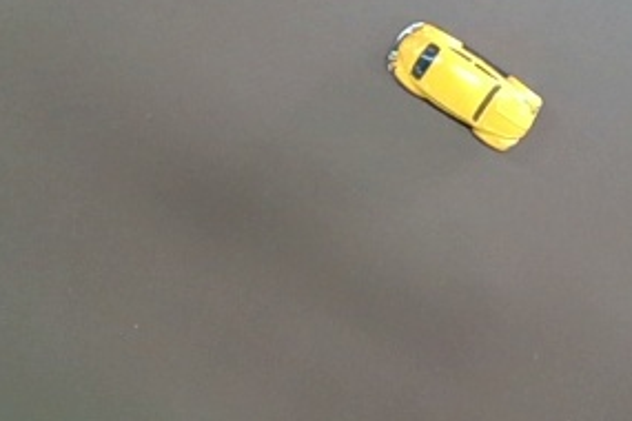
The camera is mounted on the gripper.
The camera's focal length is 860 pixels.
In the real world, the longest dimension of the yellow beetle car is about 4.3 in.
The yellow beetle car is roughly 1.7 in across.
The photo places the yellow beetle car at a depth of 22.6 in.
